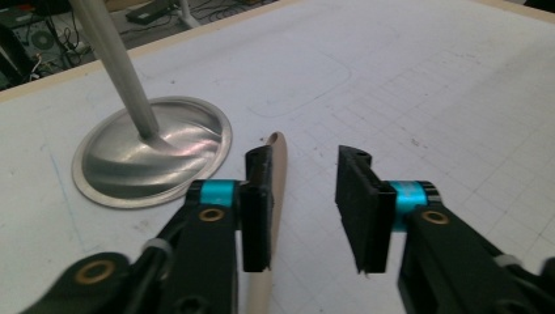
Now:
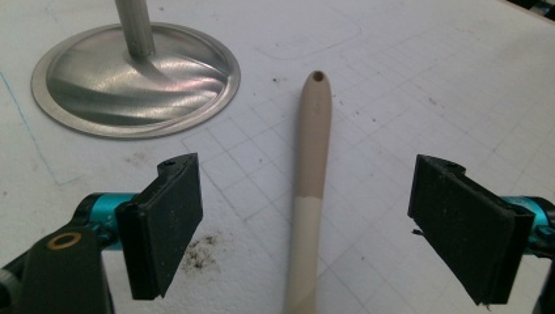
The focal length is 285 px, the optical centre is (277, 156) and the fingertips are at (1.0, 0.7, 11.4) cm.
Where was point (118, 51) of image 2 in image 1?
[133, 132]
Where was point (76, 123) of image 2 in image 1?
[100, 199]
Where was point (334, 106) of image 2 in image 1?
[312, 160]
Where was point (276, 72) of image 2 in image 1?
[265, 131]
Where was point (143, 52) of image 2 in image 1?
[150, 132]
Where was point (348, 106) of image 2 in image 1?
[327, 158]
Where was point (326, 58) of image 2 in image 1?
[312, 109]
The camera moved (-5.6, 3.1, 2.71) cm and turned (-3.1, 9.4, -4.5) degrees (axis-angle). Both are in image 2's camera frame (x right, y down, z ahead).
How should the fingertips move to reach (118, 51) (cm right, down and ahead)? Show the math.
Same point in image 1: (133, 132)
Lens distortion: small
With the camera's turn undone = (133, 132) rotated by (3.1, -9.4, 4.5) degrees = (70, 98)
Disparity in x = 70 − 118 = -48 px
Pixels from centre = 70 − 277 = -207 px
Depth = (focal length × move right − pixels from centre × move ahead) / disparity = (285 × (-5.6) − (-207) × 2.71) / (-48) = (-1596 − (-560.97)) / (-48) = -1035.03 / (-48) = 21.6 cm
Right of the camera ≈ -12.2 cm
Down from the camera ≈ -8.1 cm
Offset = (right, down, depth) − fingertips = (-12.2, -8.1, 21.6) − (1.0, 0.7, 11.4) = (-13.2, -8.8, 10.2) cm
Between the fingers? no
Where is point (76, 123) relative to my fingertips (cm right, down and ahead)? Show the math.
Same point in image 1: (100, 199)
Lens distortion: small
With the camera's turn undone = (100, 199) rotated by (3.1, -9.4, 4.5) degrees = (26, 170)
Disparity in x = 26 − 76 = -50 px
Pixels from centre = 26 − 277 = -251 px
Depth = (focal length × move right − pixels from centre × move ahead) / disparity = (285 × (-5.6) − (-251) × 2.71) / (-50) = (-1596 − (-680.21)) / (-50) = -915.79 / (-50) = 18.3 cm
Right of the camera = (x − centre x) × depth / focal length = (76 − 277) × 18.3 / 285 = -12.9 cm
Down from the camera = (y − centre y) × depth / focal length = (123 − 156) × 18.3 / 285 = -2.1 cm
Offset = (right, down, depth) − fingertips = (-12.9, -2.1, 18.3) − (1.0, 0.7, 11.4) = (-13.9, -2.8, 6.9) cm
Between the fingers? no
